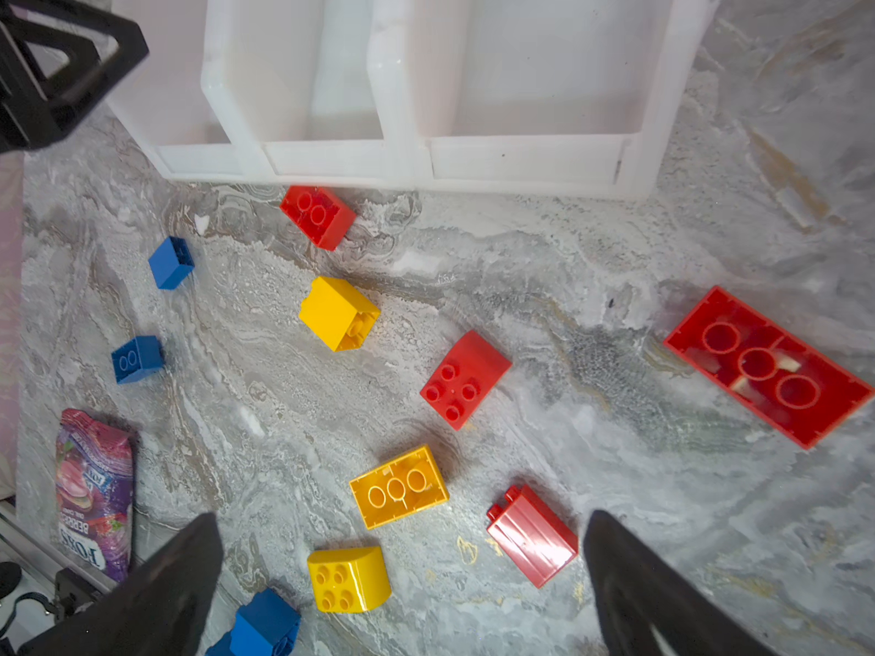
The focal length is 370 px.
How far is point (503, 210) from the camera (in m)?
0.227
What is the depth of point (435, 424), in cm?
24.8
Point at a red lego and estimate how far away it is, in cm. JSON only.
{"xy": [768, 369], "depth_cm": 15.9}
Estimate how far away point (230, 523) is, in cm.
33.6
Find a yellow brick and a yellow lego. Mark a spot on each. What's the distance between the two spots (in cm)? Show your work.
Yellow brick: at (350, 578), depth: about 25.6 cm
Yellow lego: at (402, 486), depth: about 24.0 cm
Difference in the image plane: about 7.5 cm
Depth difference = 25.6 - 24.0 = 1.6 cm
Distance = sqrt(difference in the image plane^2 + depth difference^2) = sqrt(7.5^2 + 1.6^2) = 7.7 cm
